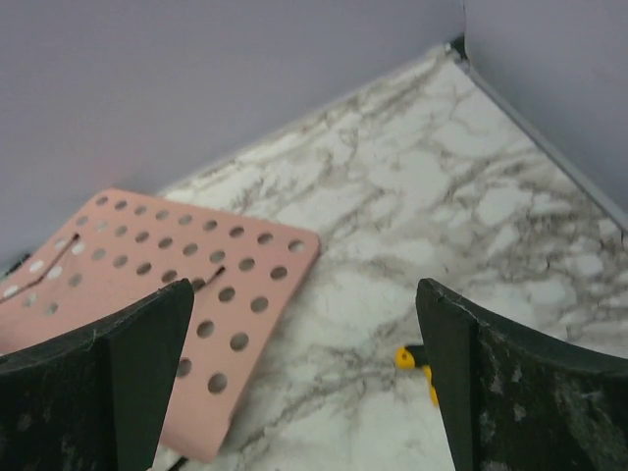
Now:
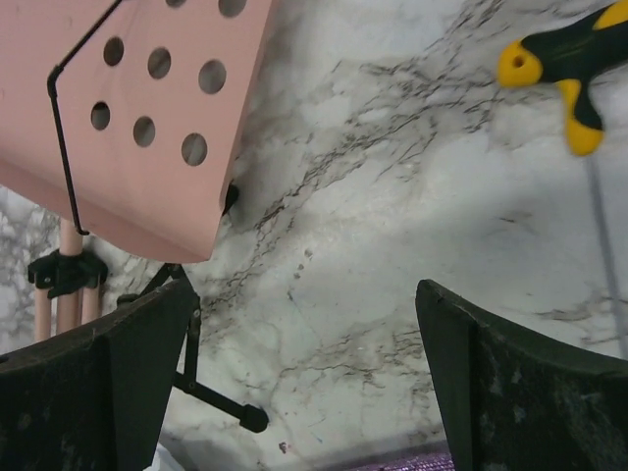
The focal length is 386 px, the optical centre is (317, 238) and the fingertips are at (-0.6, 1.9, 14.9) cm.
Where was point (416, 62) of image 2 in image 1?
[355, 350]
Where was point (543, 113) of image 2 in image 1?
[419, 384]
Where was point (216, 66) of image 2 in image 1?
[243, 336]
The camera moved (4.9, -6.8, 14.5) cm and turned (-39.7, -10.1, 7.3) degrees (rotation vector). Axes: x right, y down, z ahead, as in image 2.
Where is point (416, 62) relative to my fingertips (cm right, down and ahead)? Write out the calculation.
Match in image 1: (355, 350)
Lens distortion: small
With the camera's turn undone = (355, 350) rotated by (39.7, 10.1, -7.3) degrees = (429, 57)
Shift in x = 429 - 416 = 13 px
Pixels from centre = 429 - 317 = 112 px
Depth = (focal length * move right - pixels from centre * move ahead) / shift = (386 * 4.9 - 112 * 14.5) / 13 = (1891.4 - 1624) / 13 = 267.4 / 13 = 20.6 cm
Right of the camera = (x - centre x) * depth / focal length = (416 - 317) * 20.6 / 386 = 5.3 cm
Down from the camera = (y - centre y) * depth / focal length = (62 - 238) * 20.6 / 386 = -9.4 cm
From the fingertips = (right, down, depth) - fingertips = (5.3, -9.4, 20.6) - (-0.6, 1.9, 14.9) = (5.9, -11.3, 5.7) cm
If I closed now, would that point be between the fingertips? no
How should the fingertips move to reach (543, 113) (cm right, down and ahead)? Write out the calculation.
Match in image 1: (419, 384)
Lens distortion: small
With the camera's turn undone = (419, 384) rotated by (39.7, 10.1, -7.3) degrees = (500, 85)
Shift in x = 500 - 543 = -43 px
Pixels from centre = 500 - 317 = 183 px
Depth = (focal length * move right - pixels from centre * move ahead) / shift = (386 * 4.9 - 183 * 14.5) / (-43) = (1891.4 - 2653.5) / (-43) = -762.1 / (-43) = 17.7 cm
Right of the camera ≈ 10.5 cm
Down from the camera ≈ -5.8 cm
From the fingertips = (right, down, depth) - fingertips = (10.5, -5.8, 17.7) - (-0.6, 1.9, 14.9) = (11.1, -7.7, 2.8) cm
If I closed now, would that point be between the fingertips? no
